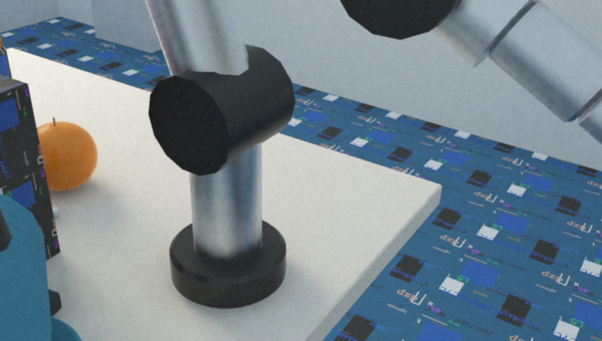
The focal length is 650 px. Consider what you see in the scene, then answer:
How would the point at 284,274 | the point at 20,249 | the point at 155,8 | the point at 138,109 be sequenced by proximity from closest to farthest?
1. the point at 20,249
2. the point at 155,8
3. the point at 284,274
4. the point at 138,109

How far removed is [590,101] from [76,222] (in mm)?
531

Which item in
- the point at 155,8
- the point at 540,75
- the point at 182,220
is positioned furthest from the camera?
the point at 182,220

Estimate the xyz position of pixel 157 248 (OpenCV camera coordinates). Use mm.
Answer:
(-146, 79, 660)

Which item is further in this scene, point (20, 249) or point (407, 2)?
point (20, 249)

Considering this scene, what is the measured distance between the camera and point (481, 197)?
98.85 inches

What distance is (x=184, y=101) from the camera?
49.8cm

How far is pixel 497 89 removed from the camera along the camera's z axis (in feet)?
9.309

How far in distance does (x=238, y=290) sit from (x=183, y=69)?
201 mm

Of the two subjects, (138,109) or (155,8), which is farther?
(138,109)

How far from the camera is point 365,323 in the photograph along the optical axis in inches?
74.31

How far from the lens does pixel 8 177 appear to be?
56.9 cm

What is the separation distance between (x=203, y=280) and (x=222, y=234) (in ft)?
0.143

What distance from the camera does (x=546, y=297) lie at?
201.3 cm

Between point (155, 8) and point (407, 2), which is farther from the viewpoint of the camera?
point (155, 8)

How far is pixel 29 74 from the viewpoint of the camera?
3.448 feet

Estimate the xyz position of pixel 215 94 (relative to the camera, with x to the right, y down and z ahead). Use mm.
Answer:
(-64, -56, 483)

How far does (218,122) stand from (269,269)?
0.529 ft

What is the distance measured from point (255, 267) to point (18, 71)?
0.687 m

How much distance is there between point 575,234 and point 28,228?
220.2cm

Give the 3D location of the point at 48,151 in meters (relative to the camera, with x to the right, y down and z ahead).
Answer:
(-0.274, -0.020, 0.702)

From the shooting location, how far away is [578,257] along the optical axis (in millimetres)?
2196

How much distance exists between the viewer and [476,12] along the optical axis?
36.6 centimetres
